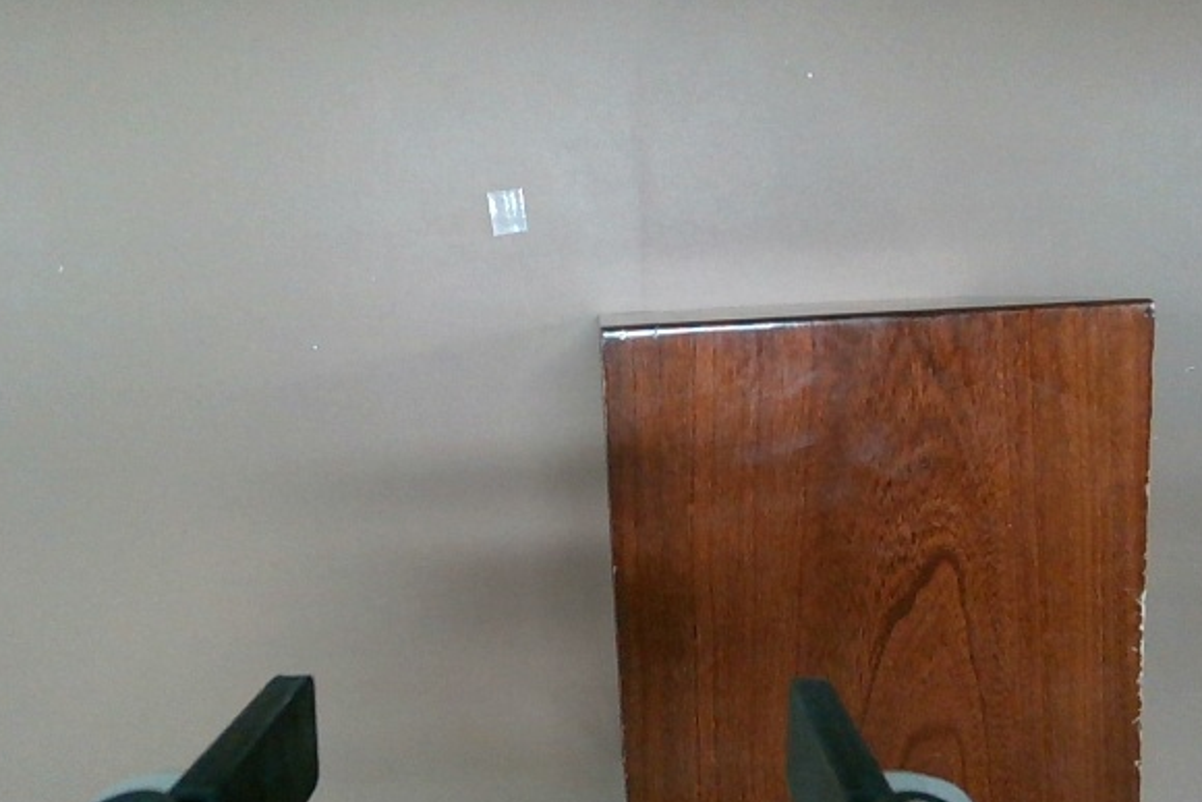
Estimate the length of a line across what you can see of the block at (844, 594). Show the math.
Actual span ≈ 25.3 cm
Opposite edges: (616, 603), (1143, 584)
Apparent span = √((1143 - 616)² + (603 - 584)²) = 527 px
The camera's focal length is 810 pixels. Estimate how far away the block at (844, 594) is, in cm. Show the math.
Depth = focal length × actual span / apparent span = 810 × 25.3 / 527 = 38.9 cm
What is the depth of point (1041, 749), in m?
0.39
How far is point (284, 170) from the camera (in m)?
0.55
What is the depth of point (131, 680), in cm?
59.0
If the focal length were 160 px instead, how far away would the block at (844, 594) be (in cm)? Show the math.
Depth = focal length × actual span / apparent span = 160 × 25.3 / 527 = 7.7 cm
